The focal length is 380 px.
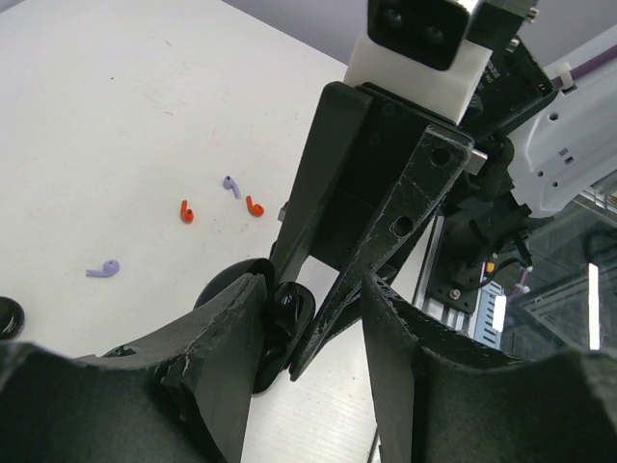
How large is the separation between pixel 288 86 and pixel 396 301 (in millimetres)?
580

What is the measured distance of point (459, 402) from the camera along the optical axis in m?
0.051

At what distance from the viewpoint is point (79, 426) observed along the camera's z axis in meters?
0.043

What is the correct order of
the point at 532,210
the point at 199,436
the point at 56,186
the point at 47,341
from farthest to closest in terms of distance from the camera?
the point at 56,186, the point at 532,210, the point at 47,341, the point at 199,436

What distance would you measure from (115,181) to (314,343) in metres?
0.402

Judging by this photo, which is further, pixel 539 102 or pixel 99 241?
pixel 99 241

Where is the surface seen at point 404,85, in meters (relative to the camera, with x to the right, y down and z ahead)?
(0.044, -0.069, 0.173)

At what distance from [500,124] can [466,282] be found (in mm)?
339

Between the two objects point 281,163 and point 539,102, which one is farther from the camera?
point 281,163

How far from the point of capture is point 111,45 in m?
0.564

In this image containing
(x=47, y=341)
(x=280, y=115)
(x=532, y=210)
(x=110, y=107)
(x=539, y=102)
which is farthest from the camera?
(x=280, y=115)

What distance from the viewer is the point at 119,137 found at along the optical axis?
493 millimetres

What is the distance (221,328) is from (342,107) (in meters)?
0.114

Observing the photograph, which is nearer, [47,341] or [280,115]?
[47,341]

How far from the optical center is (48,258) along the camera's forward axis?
400 mm

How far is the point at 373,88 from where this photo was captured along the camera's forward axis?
0.176 m

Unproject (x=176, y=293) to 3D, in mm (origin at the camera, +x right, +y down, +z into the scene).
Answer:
(-146, 65, 418)

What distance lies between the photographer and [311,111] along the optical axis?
609mm

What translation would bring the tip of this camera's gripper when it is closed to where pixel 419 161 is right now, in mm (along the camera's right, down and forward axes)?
(47, -49, 10)

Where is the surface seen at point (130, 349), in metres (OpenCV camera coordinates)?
(-0.035, 0.022, 0.073)

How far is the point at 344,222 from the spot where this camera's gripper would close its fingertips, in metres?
0.064

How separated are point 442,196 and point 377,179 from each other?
0.119 feet

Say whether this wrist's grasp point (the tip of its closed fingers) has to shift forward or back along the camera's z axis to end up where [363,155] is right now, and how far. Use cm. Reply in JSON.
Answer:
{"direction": "forward", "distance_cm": 3.5}

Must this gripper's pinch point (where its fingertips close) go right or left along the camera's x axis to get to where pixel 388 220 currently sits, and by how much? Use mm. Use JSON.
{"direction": "right", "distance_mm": 35}

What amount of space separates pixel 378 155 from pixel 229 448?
13.6 cm

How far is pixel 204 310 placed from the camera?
101 mm

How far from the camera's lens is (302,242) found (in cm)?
17.2
